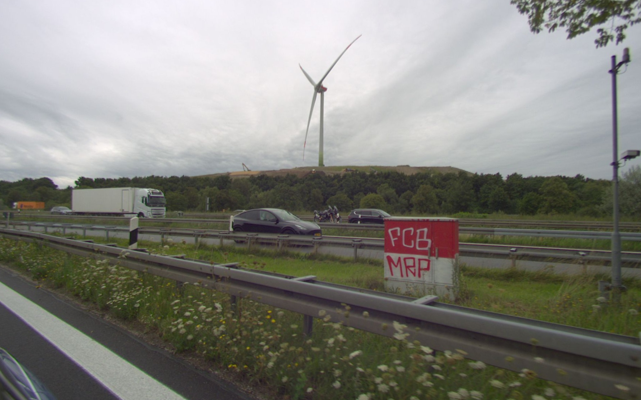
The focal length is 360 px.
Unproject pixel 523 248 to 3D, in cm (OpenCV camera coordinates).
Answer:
(479, 113, 867)

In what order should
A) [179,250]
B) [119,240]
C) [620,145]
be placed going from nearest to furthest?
1. [620,145]
2. [179,250]
3. [119,240]

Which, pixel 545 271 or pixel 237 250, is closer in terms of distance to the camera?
pixel 545 271

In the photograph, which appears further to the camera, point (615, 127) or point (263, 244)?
point (263, 244)

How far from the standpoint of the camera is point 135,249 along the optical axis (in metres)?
14.6

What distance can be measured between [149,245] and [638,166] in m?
36.2

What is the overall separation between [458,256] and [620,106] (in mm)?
3335

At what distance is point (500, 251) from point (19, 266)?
36.5 feet

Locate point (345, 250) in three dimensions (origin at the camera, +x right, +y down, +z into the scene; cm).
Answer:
(71, 141, 1040)

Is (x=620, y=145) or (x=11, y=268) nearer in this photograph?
(x=620, y=145)

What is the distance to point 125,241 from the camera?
1617 centimetres

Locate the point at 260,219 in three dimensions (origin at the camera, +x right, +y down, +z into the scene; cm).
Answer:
(-301, 94, 1797)

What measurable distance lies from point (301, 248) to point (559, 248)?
662cm

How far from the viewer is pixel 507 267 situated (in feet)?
27.6

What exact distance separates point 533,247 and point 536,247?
66mm

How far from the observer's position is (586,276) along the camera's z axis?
7627 mm

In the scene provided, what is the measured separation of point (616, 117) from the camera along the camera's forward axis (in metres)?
5.67

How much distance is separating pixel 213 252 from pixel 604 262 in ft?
36.4

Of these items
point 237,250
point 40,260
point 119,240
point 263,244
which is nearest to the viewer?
point 40,260

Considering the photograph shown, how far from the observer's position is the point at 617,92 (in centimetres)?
569

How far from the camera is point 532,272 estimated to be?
327 inches

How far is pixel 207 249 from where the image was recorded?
43.1 ft

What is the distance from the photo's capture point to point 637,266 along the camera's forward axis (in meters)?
7.56
